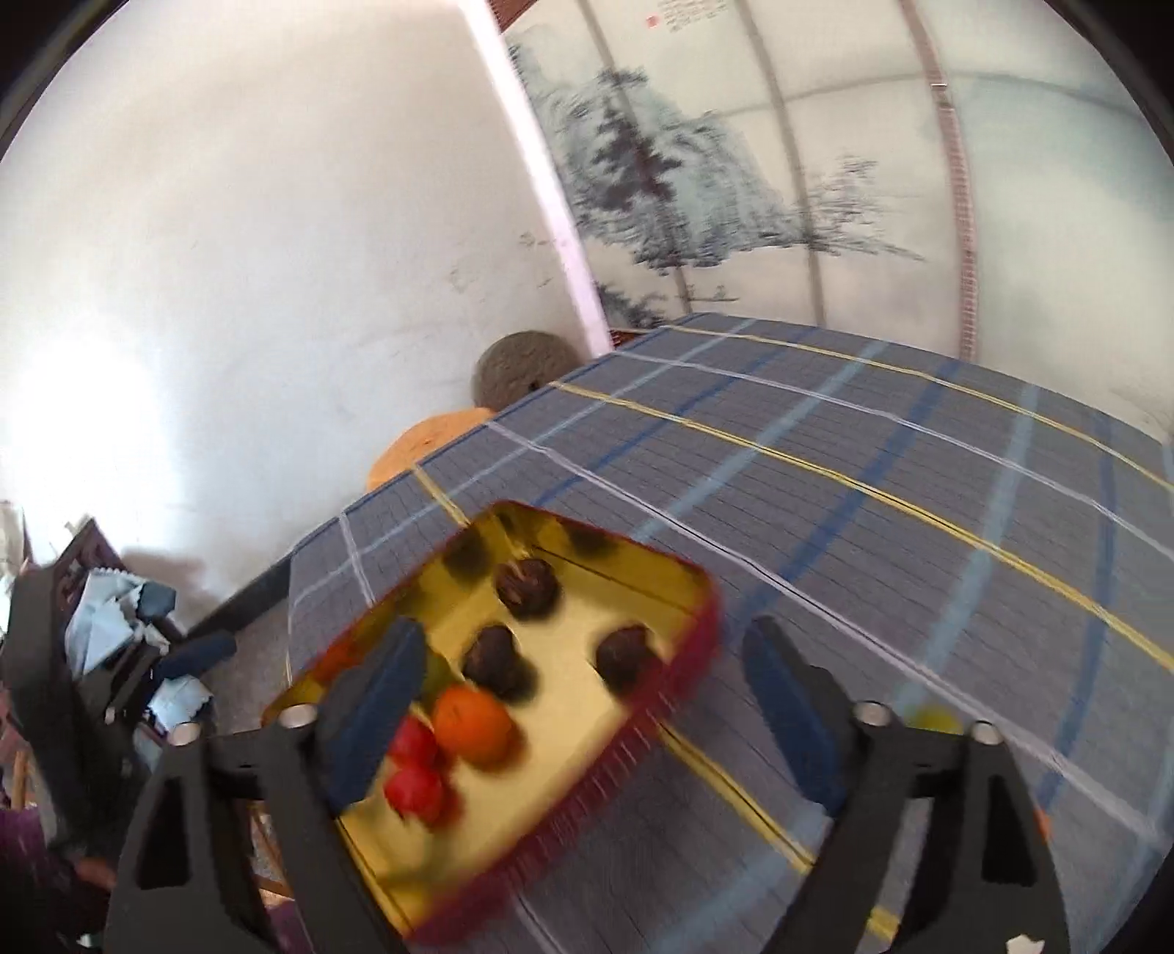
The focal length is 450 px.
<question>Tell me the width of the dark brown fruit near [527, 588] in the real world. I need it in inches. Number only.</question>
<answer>1.6</answer>
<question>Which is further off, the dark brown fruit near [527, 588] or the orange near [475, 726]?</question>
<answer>dark brown fruit</answer>
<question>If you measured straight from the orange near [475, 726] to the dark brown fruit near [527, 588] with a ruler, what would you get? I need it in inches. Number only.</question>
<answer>4.0</answer>
